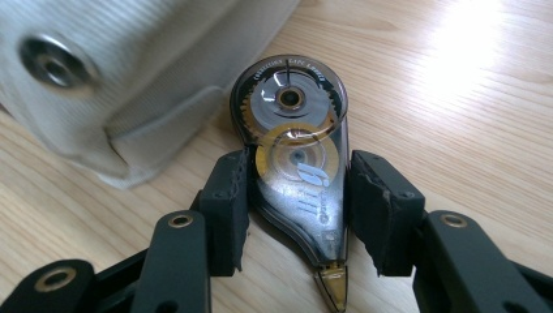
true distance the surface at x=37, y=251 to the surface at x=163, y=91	7.6 centimetres
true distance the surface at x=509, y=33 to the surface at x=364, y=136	12.2 centimetres
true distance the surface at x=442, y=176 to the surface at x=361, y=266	5.4 centimetres
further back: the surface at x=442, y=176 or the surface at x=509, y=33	the surface at x=509, y=33
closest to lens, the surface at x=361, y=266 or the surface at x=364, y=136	the surface at x=361, y=266
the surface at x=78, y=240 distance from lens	10.3 centimetres
